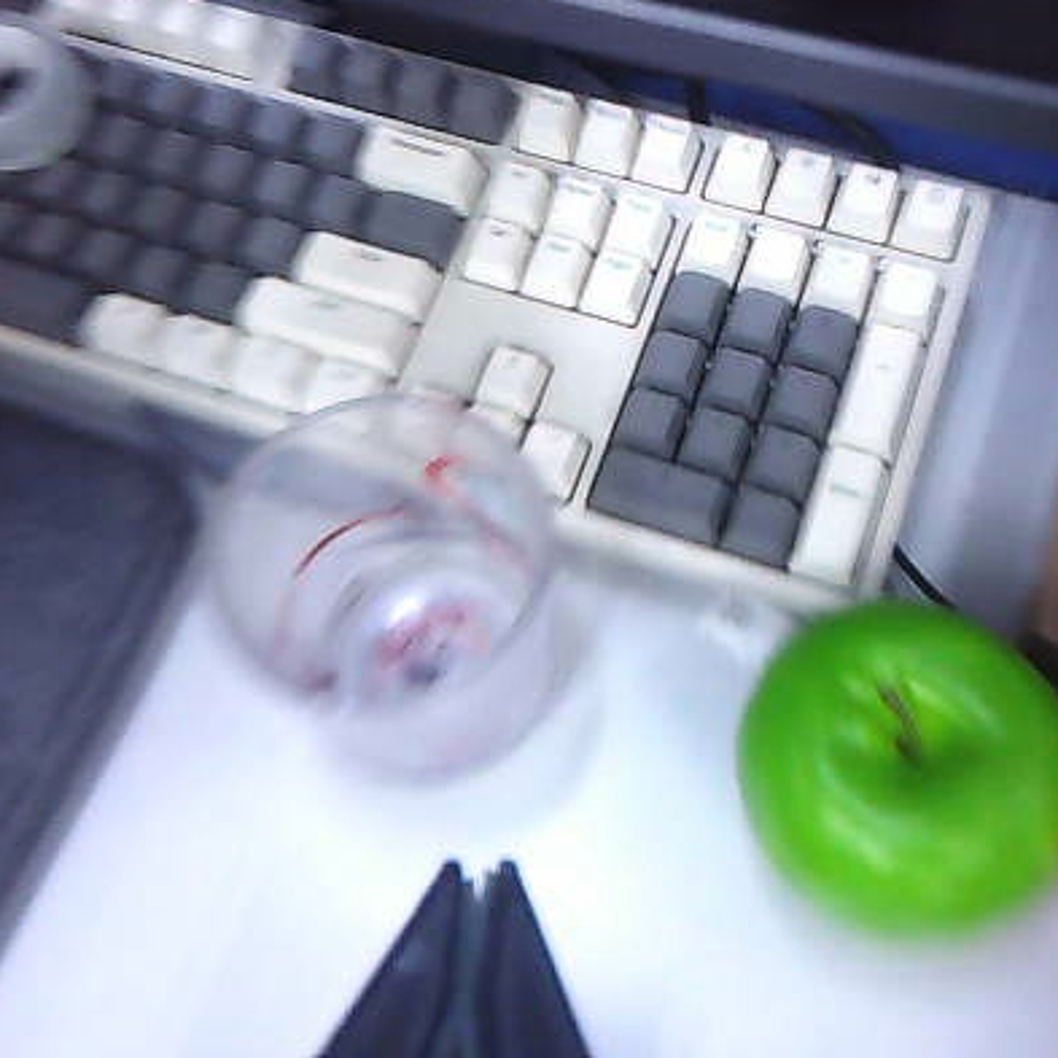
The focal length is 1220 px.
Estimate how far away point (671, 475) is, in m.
0.341
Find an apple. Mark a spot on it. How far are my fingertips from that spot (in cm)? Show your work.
Where the fingertips would meet: pixel (477, 884), depth ≈ 9.6 cm
Apple: pixel (908, 755), depth ≈ 28.0 cm
Forward = object depth − fingertip depth = 28.0 − 9.6 = 18.4 cm
Right of the fingertips ≈ 8.1 cm
Down from the fingertips ≈ 4.2 cm
Straight-line distance = √(forward² + right² + down²) = √(18.4² + 8.1² + 4.2²) = 20.5 cm
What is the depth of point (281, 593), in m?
0.325
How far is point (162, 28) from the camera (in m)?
0.404
